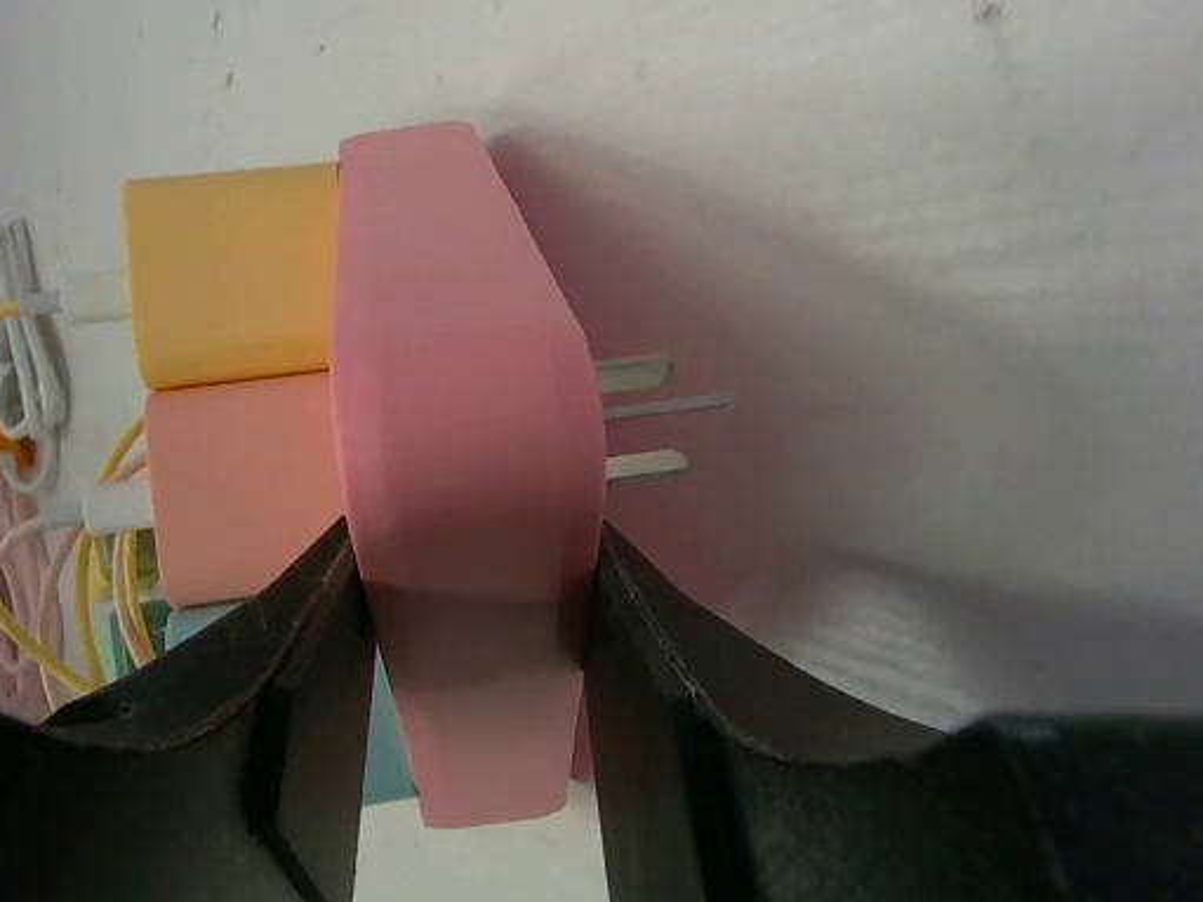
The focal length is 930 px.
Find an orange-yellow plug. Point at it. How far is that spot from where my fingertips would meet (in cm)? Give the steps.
Where the fingertips would meet: pixel (481, 540), depth ≈ 14.9 cm
Orange-yellow plug: pixel (224, 279), depth ≈ 17.8 cm
Forward = object depth − fingertip depth = 17.8 − 14.9 = 2.9 cm
Right of the fingertips ≈ -4.9 cm
Down from the fingertips ≈ -4.7 cm
Straight-line distance = √(forward² + right² + down²) = √(2.9² + (-4.9)² + (-4.7)²) = 7.4 cm
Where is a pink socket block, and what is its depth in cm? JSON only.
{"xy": [453, 462], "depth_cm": 10.7}
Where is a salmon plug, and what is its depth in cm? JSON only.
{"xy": [241, 493], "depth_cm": 17.3}
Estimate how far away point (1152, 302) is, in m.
0.12
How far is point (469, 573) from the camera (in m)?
0.12
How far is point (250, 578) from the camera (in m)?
0.17
